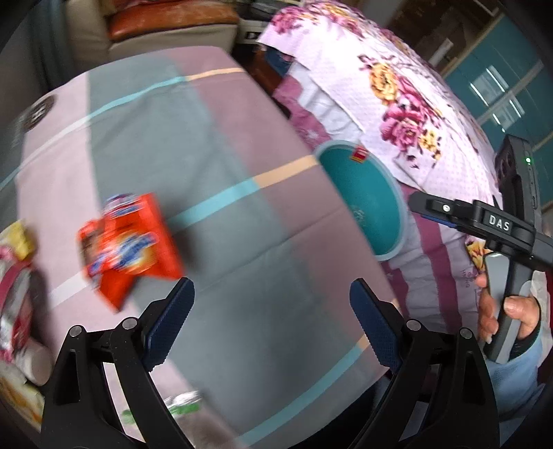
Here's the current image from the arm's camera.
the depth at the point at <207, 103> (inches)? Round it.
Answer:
9 in
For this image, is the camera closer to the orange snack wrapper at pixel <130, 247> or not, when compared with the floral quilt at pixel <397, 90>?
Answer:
yes
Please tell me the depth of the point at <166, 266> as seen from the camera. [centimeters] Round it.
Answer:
13 cm
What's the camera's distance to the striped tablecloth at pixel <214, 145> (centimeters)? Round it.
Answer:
21 cm
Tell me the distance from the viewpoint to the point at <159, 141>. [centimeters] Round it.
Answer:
20 cm
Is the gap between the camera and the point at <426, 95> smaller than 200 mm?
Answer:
no
